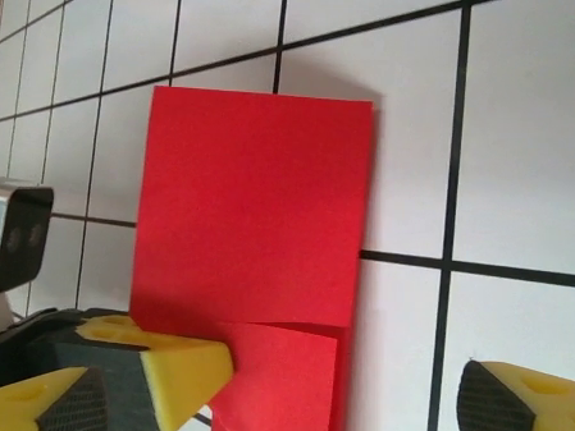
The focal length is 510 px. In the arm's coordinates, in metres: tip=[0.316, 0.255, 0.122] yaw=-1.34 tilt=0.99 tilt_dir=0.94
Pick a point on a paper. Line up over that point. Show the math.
Paper: at (252, 206)
Going straight down, the gripper lands at: (510, 355)
Offset right in the picture ≈ -0.085 m
Offset up in the picture ≈ 0.060 m
Picture right, in the arm's axes = (cos(yaw), sin(yaw)) = (cos(-1.34), sin(-1.34)) = (0.229, -0.973)
Picture up, in the arm's axes = (-sin(yaw), cos(yaw)) = (0.973, 0.229)
Move = offset right × picture right + offset up × picture up = -0.085 × (0.229, -0.973) + 0.060 × (0.973, 0.229) = (0.039, 0.096) m
New position = tip + move = (0.316, 0.255) + (0.039, 0.096) = (0.355, 0.351) m
Length of the move = √(0.039² + 0.096²) = 0.104 m
Lined up before the move (within 0.02 m)? 0.104 ≥ 0.02, so no
